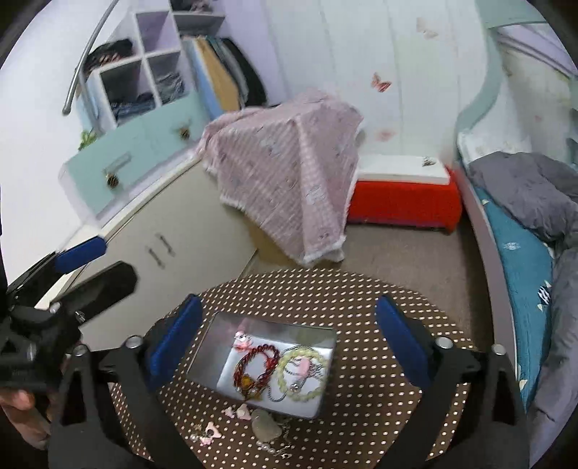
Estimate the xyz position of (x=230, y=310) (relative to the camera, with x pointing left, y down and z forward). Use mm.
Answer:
(87, 114, 321)

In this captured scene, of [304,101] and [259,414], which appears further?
[304,101]

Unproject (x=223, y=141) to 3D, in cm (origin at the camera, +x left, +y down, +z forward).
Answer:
(27.4, -40.3, 87.4)

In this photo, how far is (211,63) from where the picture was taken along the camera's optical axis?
83.4 centimetres

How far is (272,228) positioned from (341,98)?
0.93 m

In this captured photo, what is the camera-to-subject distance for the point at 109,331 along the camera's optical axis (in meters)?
0.53

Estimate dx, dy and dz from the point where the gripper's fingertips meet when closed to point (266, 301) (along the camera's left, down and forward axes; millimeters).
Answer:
(33, 60, 192)

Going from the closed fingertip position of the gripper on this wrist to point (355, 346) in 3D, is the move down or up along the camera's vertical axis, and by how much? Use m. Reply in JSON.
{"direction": "down", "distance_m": 0.097}

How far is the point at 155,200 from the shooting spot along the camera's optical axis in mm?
716

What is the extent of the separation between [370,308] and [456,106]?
1.40 meters

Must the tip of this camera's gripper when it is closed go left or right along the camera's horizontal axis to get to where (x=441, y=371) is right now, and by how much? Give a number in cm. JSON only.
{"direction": "right", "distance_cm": 4.9}

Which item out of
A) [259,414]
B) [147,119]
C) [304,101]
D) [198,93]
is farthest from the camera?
[304,101]

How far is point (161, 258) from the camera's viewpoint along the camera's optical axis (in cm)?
75.6

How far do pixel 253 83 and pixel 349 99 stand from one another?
598 millimetres

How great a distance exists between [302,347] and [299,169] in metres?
0.69

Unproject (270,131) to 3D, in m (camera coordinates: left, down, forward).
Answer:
(0.063, -0.388, 0.771)

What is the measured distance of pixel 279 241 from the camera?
1097 millimetres

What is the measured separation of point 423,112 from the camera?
101.7 cm

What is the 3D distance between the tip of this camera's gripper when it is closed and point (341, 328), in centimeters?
16.7

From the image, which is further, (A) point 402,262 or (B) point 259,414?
(A) point 402,262

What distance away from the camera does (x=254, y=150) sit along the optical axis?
849mm

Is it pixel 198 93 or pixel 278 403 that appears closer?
pixel 278 403

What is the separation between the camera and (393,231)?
1291 millimetres

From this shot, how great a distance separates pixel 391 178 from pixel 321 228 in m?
0.59

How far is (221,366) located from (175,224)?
70.7 centimetres

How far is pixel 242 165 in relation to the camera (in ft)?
3.03

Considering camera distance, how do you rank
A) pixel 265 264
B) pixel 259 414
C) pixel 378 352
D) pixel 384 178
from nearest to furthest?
pixel 259 414 < pixel 378 352 < pixel 384 178 < pixel 265 264
